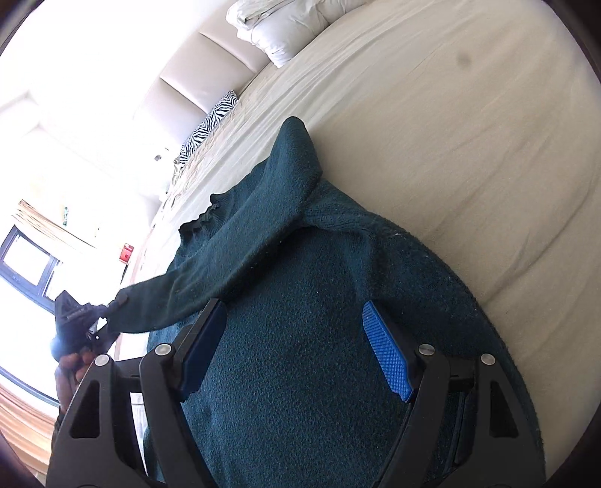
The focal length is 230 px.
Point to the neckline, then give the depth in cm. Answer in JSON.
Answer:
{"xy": [198, 222], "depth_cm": 38.3}

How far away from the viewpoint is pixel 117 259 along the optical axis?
1.968 meters

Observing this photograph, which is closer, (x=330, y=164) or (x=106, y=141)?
(x=330, y=164)

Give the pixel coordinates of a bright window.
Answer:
(26, 262)

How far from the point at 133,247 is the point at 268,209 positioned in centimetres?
240.3

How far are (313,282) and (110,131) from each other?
7.443 ft

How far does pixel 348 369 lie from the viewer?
11.2 cm

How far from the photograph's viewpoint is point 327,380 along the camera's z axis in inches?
4.58

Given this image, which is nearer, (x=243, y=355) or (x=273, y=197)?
(x=243, y=355)

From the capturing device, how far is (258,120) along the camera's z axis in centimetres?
49.7

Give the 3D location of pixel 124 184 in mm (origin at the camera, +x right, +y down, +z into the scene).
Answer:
(-1675, -535, 1787)

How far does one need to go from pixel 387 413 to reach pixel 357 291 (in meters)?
0.072

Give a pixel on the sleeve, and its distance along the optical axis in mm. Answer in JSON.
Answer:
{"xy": [233, 251], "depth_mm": 235}

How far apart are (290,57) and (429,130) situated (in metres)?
0.996

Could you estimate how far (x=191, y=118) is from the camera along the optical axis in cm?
140.5

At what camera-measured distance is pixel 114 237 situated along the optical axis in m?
1.950

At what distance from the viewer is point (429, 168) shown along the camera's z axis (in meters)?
0.126

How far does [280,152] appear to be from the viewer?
0.244m

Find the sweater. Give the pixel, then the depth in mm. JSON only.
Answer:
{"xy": [319, 338], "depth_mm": 134}

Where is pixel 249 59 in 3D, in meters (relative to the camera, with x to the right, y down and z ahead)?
(-0.302, -1.190, 1.178)

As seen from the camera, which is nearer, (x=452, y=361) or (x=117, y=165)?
(x=452, y=361)
